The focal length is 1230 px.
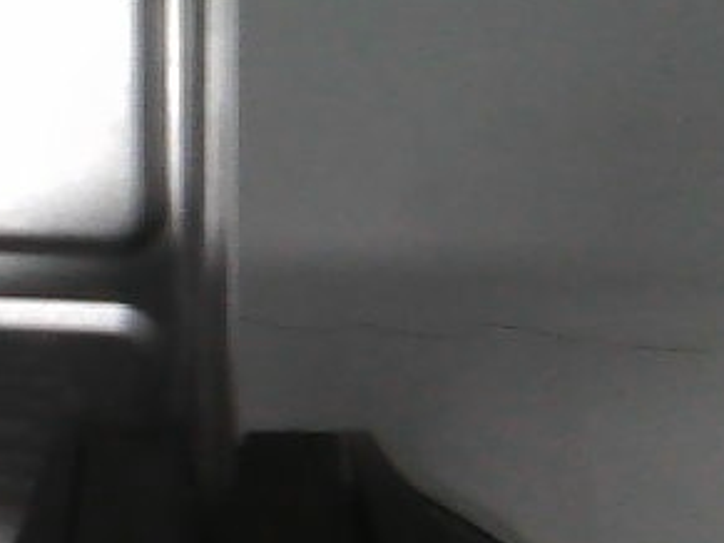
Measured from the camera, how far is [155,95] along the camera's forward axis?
11.7cm

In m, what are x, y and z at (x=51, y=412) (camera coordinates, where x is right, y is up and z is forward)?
(-0.031, -0.014, 0.123)

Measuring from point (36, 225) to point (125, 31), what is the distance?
0.071 feet

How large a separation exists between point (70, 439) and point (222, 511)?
0.016 meters

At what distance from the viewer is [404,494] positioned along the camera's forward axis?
104 mm

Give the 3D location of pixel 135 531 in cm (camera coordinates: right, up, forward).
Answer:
(-1.8, -2.0, 9.7)

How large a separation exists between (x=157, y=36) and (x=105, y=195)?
17 millimetres

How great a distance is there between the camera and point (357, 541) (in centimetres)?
9.9

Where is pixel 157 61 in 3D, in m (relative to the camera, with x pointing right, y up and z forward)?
(-0.019, 0.020, 0.116)

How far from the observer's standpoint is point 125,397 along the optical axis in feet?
0.399

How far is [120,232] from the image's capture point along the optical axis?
0.394 ft

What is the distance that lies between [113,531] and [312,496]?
17 millimetres

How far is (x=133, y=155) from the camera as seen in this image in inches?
4.64

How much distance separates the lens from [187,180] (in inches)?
4.58

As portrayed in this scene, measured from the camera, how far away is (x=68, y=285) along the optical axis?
121mm

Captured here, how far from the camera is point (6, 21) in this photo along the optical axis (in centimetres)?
11.5
